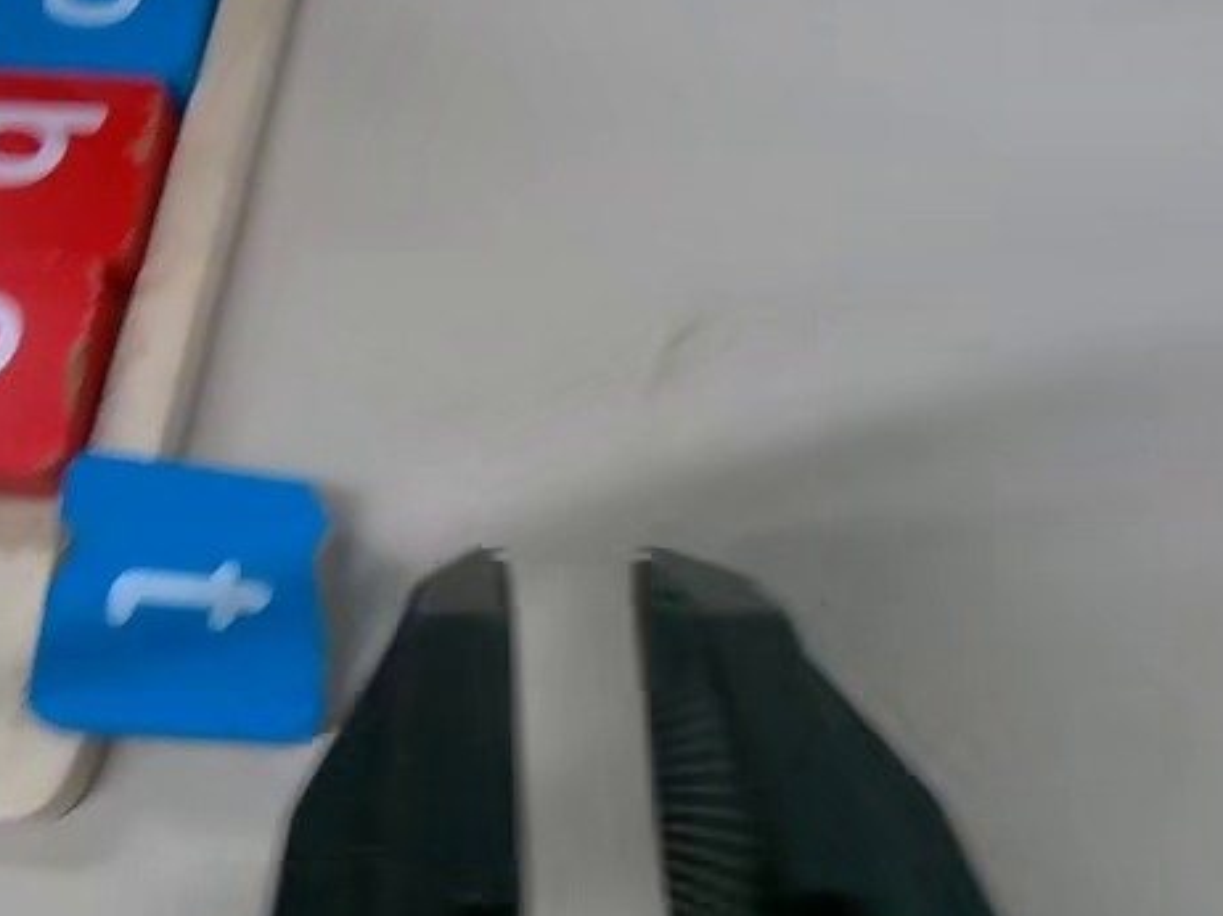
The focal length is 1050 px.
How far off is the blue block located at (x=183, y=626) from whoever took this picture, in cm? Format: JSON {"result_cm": 11.7}
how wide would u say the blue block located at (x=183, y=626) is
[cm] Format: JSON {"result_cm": 3.1}
